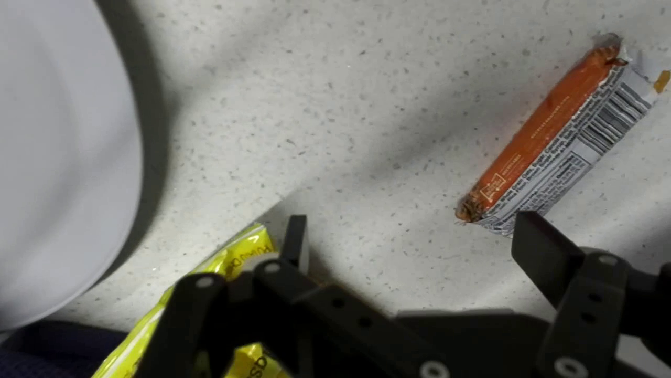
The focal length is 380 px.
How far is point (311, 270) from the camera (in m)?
0.245
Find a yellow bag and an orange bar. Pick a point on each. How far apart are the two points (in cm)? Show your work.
Yellow bag: at (230, 257), depth ≈ 20.3 cm
Orange bar: at (553, 144), depth ≈ 19.4 cm
Gap across the image ≈ 17.6 cm
Depth gap = 20.3 - 19.4 = 0.9 cm
Straight-line distance = √(gap across the image² + depth gap²) = √(17.6² + 0.9²) = 17.6 cm
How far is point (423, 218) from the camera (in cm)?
23.6
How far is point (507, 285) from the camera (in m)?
0.276
